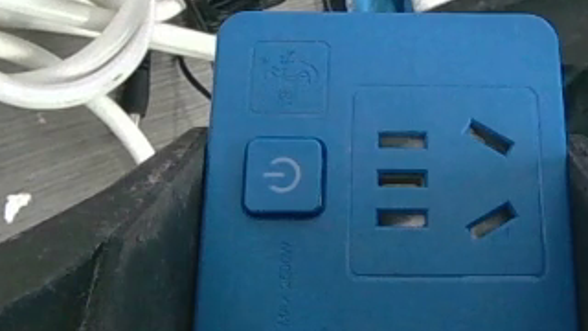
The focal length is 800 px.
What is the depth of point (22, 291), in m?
0.075
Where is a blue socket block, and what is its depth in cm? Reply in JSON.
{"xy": [383, 267], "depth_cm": 12.1}
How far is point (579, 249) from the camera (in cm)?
12.3
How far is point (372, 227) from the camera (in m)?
0.123
